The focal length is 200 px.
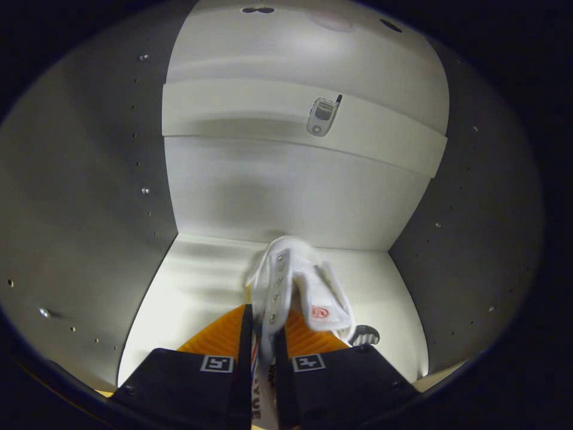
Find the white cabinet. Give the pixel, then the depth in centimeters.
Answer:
[294,192], 22.4 centimeters

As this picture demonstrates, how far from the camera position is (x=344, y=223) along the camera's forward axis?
253 mm

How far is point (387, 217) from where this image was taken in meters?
0.251

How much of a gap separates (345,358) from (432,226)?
0.232 m

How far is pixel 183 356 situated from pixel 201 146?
0.690ft

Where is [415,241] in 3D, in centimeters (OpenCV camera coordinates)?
(18.6, 4.0, 23.3)

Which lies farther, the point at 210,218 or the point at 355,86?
the point at 210,218

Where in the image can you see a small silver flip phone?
(323, 114)

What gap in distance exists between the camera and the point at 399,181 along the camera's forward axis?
214mm

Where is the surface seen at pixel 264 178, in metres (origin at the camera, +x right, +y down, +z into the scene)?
(-0.024, -0.046, 0.214)

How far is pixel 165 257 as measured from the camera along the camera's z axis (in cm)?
20.6

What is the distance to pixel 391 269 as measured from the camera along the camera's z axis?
268 mm

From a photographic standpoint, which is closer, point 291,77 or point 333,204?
point 291,77

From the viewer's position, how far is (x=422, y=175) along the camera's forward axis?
8.18 inches

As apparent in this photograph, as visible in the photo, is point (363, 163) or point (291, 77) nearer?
point (291, 77)

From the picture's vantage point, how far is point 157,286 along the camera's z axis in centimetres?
16.7

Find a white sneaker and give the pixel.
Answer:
[294, 280]

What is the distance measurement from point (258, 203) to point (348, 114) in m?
0.155

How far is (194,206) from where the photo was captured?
0.234m

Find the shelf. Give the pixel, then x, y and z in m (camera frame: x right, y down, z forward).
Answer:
(234,110), at (-0.048, -0.118, 0.162)

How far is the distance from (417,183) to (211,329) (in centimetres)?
28.2
